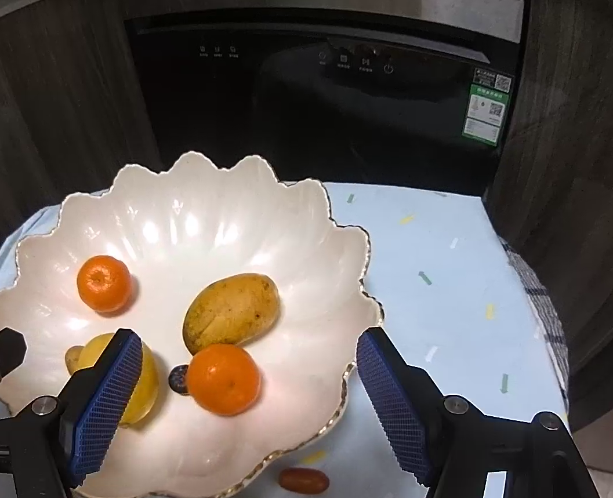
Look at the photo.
Range to the point at 108,21? Round it. 46cm
what is distance of the point at 182,414 to the camera
Round it. 21cm
Quick one: depth of the point at 181,11? Round it. 41cm
For my depth test, please say which of the point at 222,193 and the point at 453,165 is the farther object. the point at 453,165
Hey, which is nearer the camera, the point at 28,296 or the point at 525,142? the point at 28,296
Not the pixel distance, the real one: how far is the point at 28,296 from the point at 182,414? Round it. 16cm
distance the point at 108,21 and the point at 222,193
Round it. 46cm
So how far is the point at 453,165 from the point at 181,11? Round it. 43cm
